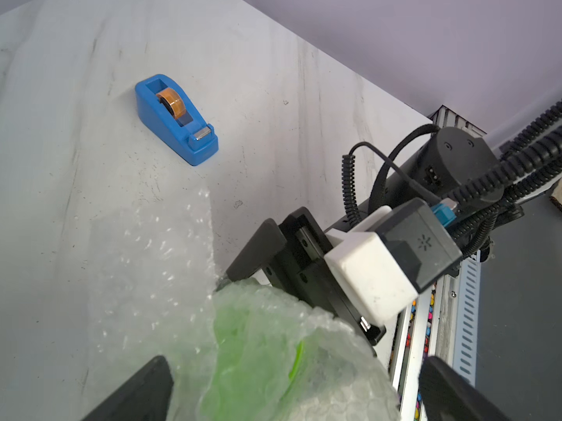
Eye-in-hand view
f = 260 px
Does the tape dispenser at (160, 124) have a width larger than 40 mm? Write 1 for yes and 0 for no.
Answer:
1
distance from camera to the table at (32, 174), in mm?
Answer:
~310 mm
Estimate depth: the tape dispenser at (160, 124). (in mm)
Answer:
~354 mm
